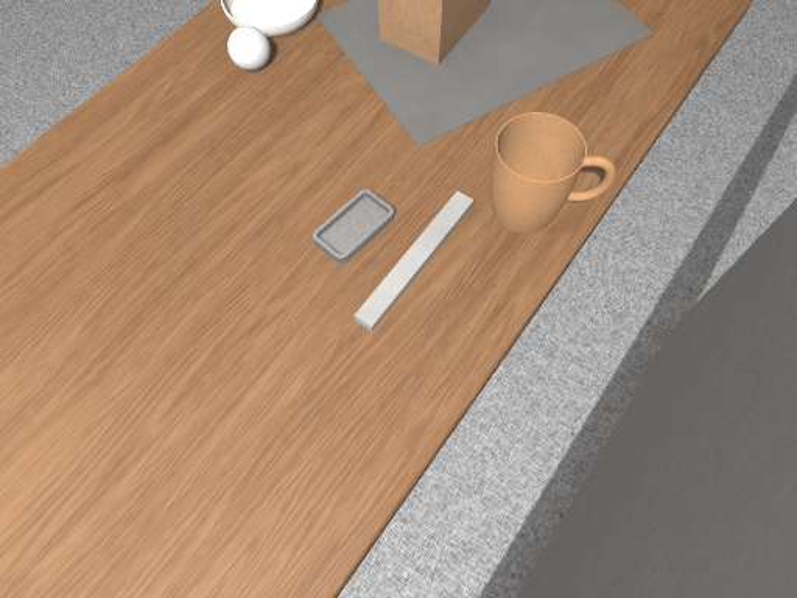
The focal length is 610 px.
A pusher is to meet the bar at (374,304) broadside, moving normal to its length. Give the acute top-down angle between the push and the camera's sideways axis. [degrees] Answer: 37
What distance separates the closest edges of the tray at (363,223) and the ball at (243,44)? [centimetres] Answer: 21.4
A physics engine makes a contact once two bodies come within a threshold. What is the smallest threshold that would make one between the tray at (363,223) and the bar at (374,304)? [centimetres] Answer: 3.7
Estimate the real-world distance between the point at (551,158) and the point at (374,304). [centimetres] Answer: 23.1
